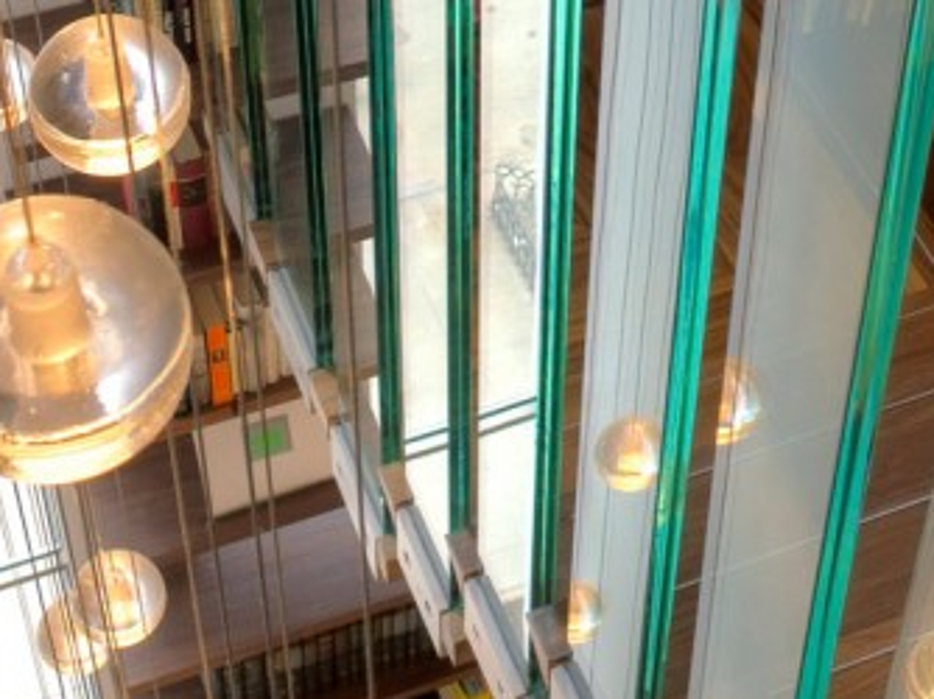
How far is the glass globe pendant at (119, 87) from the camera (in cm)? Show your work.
Edge pixels: (109, 12), (109, 182)
Physical size ≈ 16.0 cm
Size in pixels = 182 - 12 = 170 px
Focal length ≈ 2330 px
Distance from the camera = focal length · physical size / size in pixels = 2330 · 16.0 / 170 = 219.3 cm
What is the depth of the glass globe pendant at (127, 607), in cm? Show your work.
Edge pixels: (121, 548), (121, 654)
Physical size ≈ 15.5 cm
Size in pixels = 654 - 548 = 106 px
Distance from the camera = focal length · physical size / size in pixels = 2330 · 15.5 / 106 = 340.7 cm
